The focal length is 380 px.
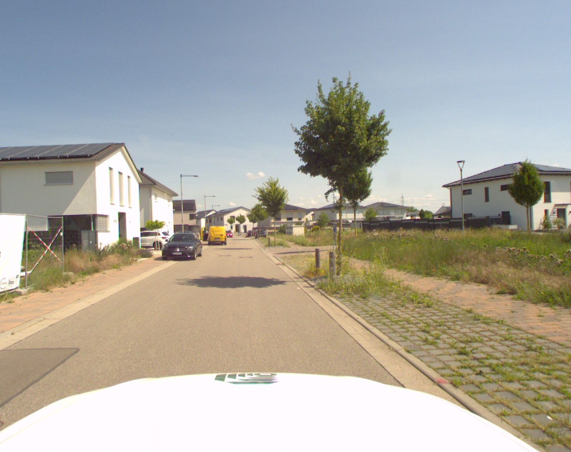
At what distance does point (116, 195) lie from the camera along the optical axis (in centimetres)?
2379

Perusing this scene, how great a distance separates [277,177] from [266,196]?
1.98 meters

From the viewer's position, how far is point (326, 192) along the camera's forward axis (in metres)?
11.3

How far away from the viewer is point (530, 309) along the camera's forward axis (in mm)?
6696

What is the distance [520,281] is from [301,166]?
6040mm

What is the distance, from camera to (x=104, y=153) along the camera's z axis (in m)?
21.9

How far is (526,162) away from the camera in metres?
30.8

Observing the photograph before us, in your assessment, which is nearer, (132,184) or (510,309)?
(510,309)

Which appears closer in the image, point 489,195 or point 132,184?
point 132,184

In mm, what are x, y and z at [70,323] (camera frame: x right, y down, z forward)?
(-3663, 1629, 6035)

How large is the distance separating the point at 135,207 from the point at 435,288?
24.4m

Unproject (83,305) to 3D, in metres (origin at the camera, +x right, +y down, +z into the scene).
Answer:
(-4.33, 1.66, 7.62)

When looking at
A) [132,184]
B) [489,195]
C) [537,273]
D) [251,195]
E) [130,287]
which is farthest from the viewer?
[489,195]

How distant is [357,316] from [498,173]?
48.1 m

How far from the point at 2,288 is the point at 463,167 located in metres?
26.8

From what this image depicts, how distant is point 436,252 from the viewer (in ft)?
39.3

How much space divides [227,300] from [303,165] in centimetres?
499

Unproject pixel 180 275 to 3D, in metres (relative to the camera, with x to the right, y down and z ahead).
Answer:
(-3.71, 1.70, 12.84)

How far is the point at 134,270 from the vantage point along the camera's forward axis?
14214 mm

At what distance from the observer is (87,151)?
21626mm

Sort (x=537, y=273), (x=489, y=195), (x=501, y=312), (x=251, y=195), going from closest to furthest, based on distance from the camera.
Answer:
(x=501, y=312) → (x=537, y=273) → (x=251, y=195) → (x=489, y=195)

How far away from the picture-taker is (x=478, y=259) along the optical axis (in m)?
10.9
